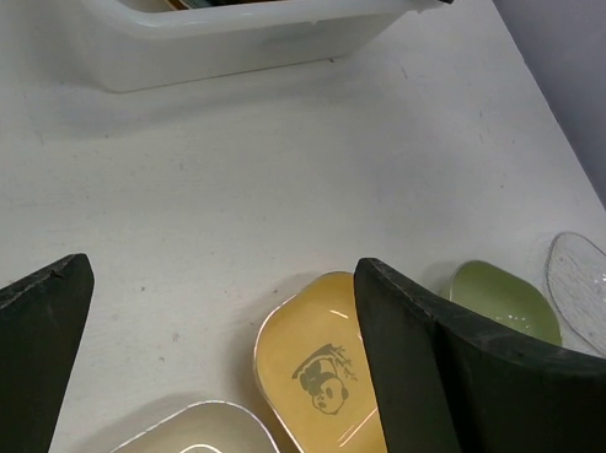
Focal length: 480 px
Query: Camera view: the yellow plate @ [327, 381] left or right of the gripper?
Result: right
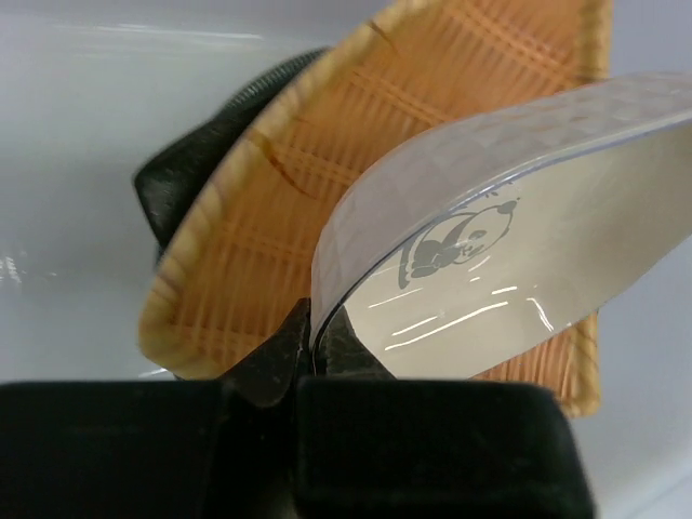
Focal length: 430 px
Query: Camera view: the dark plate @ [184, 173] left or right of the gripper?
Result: left
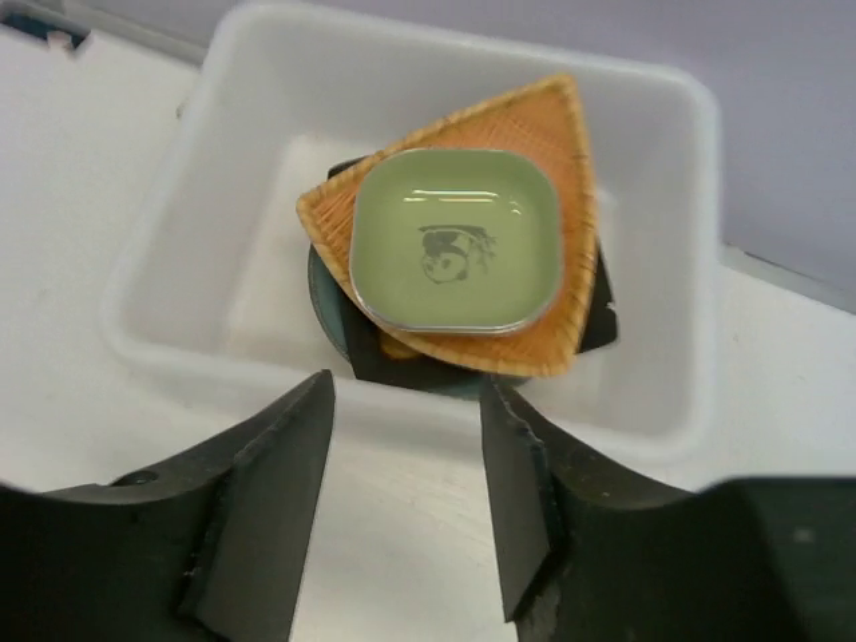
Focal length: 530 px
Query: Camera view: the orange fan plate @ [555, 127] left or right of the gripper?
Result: right
